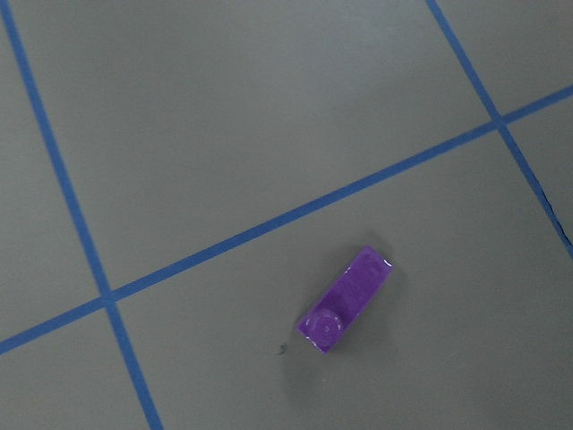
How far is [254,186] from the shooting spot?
0.390 meters

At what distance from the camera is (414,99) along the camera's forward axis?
1.355 ft

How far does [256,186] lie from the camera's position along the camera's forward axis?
0.390 meters

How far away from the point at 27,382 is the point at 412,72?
455 millimetres

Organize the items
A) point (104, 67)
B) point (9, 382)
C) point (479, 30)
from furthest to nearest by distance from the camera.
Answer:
point (479, 30) > point (104, 67) > point (9, 382)

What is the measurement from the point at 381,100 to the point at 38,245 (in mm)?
347

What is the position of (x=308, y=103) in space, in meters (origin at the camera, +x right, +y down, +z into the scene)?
(0.021, -0.111, 0.407)

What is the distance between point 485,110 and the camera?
41.5 cm

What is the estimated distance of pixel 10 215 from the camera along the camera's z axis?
0.375 metres

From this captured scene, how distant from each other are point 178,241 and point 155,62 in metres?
0.179

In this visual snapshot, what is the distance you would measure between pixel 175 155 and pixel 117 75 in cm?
9.9

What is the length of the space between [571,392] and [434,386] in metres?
0.125

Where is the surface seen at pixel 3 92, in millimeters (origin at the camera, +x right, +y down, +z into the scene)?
(-271, -119, 395)

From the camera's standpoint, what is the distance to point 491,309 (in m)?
0.380

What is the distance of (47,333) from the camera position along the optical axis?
14.16 inches

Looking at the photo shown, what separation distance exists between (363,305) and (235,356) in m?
0.120

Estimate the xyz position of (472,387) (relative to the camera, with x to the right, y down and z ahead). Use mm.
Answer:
(164, 150, 367)

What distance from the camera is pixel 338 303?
336mm

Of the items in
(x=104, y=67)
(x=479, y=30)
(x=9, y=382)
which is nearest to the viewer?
(x=9, y=382)

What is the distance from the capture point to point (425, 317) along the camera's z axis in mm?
376

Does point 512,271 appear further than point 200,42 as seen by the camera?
No

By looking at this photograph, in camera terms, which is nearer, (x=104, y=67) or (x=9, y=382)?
(x=9, y=382)
